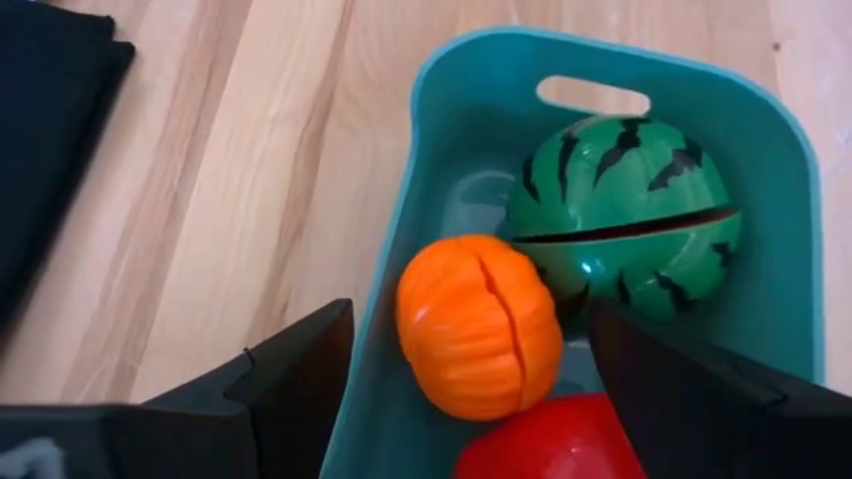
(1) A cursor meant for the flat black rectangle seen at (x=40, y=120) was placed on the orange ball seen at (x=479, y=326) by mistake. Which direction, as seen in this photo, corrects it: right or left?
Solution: Left.
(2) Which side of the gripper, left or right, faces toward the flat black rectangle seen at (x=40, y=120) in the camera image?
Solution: Left.
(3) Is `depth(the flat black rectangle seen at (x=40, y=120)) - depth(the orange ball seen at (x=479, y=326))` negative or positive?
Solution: Positive.
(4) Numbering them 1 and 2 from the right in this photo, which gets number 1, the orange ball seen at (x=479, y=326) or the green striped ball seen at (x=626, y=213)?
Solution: The green striped ball.
